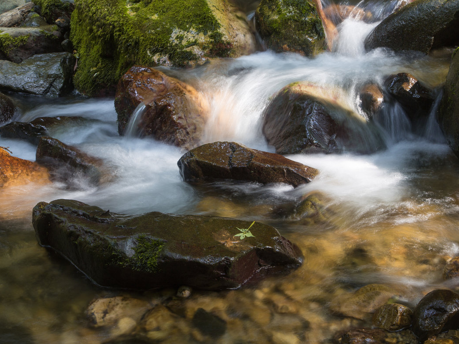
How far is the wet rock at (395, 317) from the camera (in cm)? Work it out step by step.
Edges: (372, 317), (411, 317)
True span ≈ 22.9 cm
Span in pixels = 411 - 372 = 39 px
Focal length ≈ 370 px
Distance = focal length × true span / span in pixels = 370 × 22.9 / 39 = 217.3 cm
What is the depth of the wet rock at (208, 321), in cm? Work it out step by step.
Edges: (193, 316), (224, 332)
True span ≈ 22.6 cm
Span in pixels = √((224 - 193)² + (332 - 316)²) = 35 px
Distance = focal length × true span / span in pixels = 370 × 22.6 / 35 = 238.9 cm
